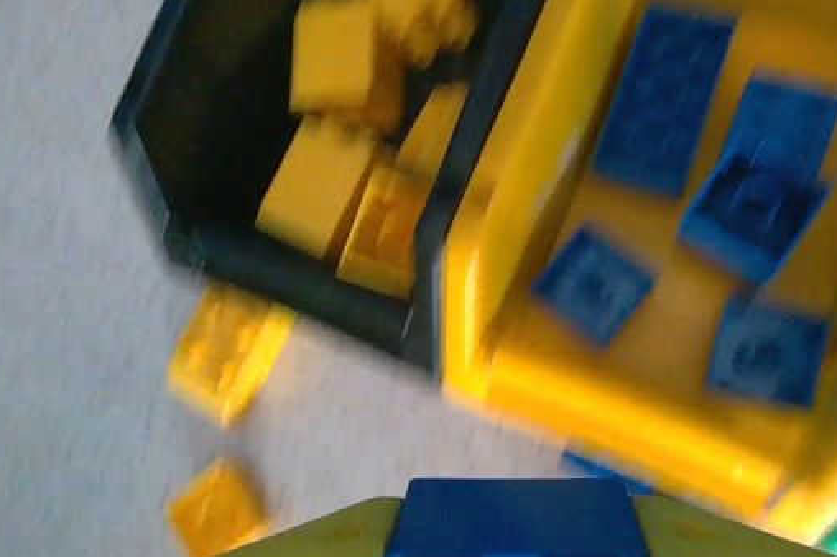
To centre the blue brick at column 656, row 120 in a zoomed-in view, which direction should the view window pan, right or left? right
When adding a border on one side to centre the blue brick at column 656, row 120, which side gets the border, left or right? right
